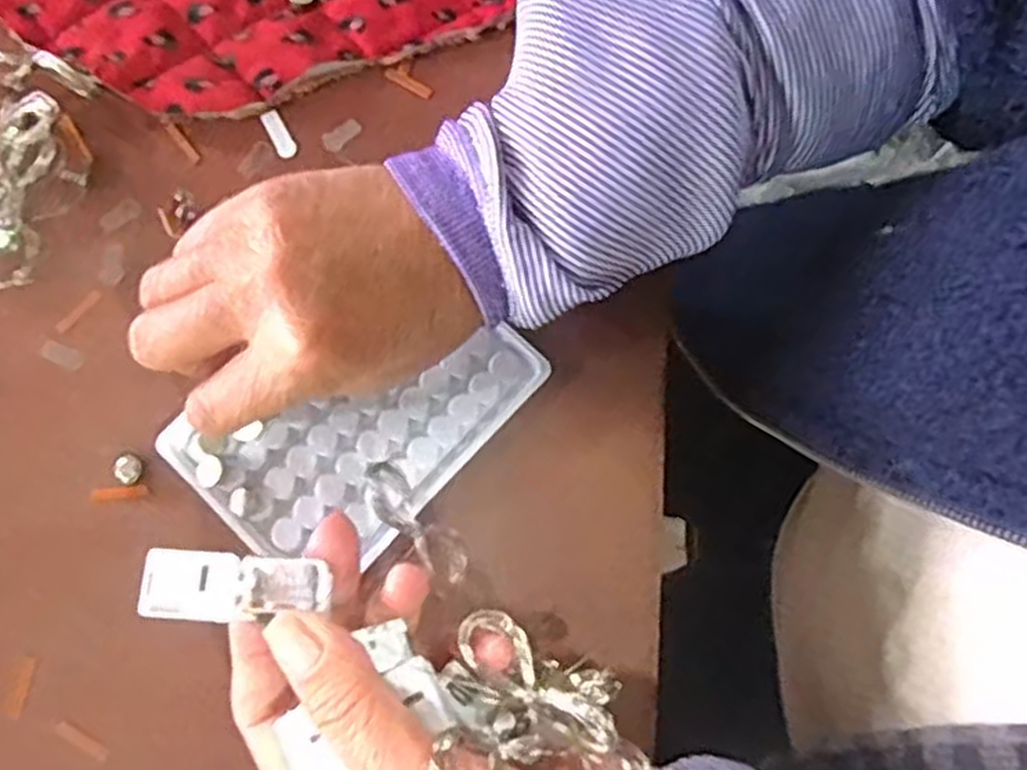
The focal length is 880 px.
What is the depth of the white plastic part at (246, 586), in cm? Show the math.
Endpoints: (140, 582), (331, 595)
True size ≈ 5.8 cm
Size in the image = √((331 − 140)² + (595 − 582)²) = 191 px
Depth = focal length × true size / size in the image = 880 × 5.8 / 191 = 26.7 cm
